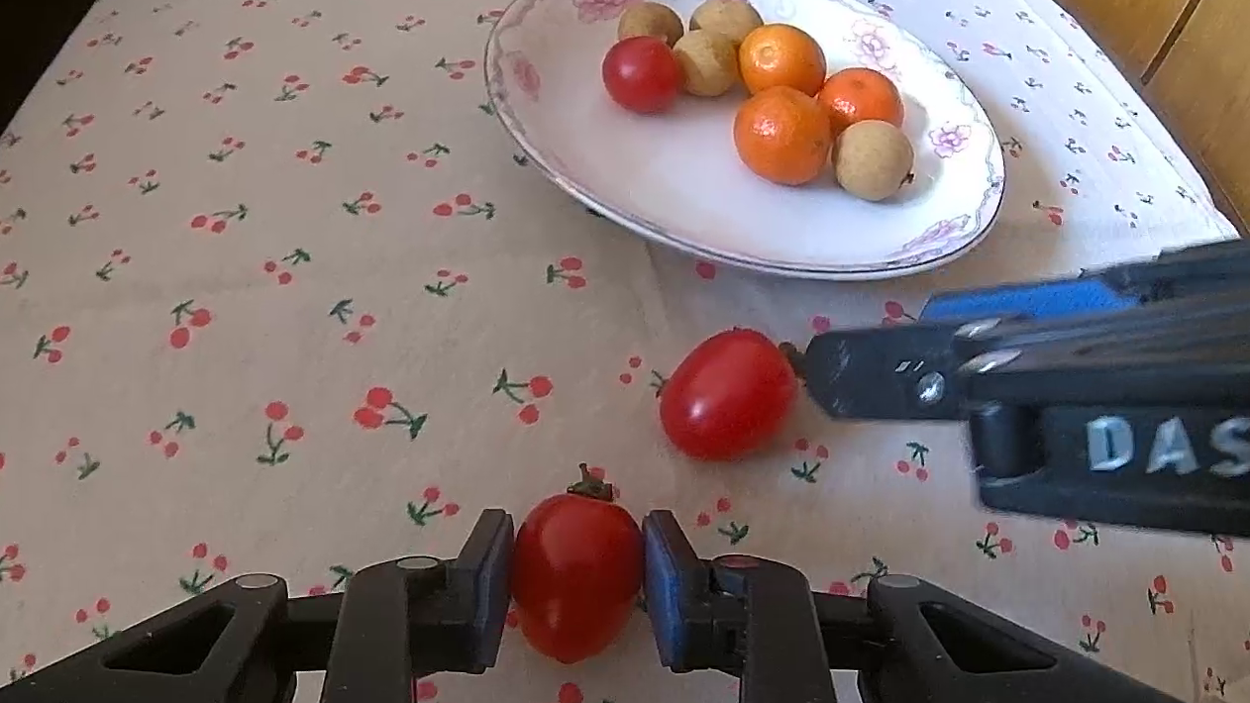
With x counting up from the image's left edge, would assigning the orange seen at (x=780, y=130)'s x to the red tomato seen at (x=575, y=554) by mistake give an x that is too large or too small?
Too large
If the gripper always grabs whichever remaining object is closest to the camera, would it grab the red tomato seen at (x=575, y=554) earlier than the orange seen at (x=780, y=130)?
Yes
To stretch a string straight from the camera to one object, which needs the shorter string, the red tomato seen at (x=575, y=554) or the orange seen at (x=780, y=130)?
The red tomato
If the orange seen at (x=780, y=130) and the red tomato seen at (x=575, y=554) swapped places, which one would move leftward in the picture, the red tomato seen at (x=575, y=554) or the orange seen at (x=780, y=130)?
The orange
